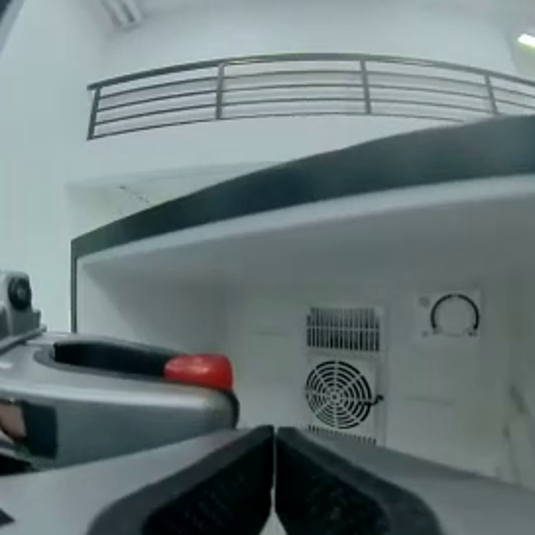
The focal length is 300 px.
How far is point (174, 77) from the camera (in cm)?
284.2
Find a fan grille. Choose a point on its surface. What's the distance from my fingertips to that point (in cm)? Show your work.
Where the fingertips would meet: at (262, 422), depth ≈ 10.7 cm
Fan grille: at (339, 390), depth ≈ 32.0 cm
Forward = object depth - fingertip depth = 32.0 - 10.7 = 21.3 cm
Right of the fingertips ≈ 7.3 cm
Down from the fingertips ≈ 6.8 cm
Total distance = √(forward² + right² + down²) = √(21.3² + 7.3² + 6.8²) = 23.5 cm
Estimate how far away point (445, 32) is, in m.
2.798
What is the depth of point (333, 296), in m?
0.328
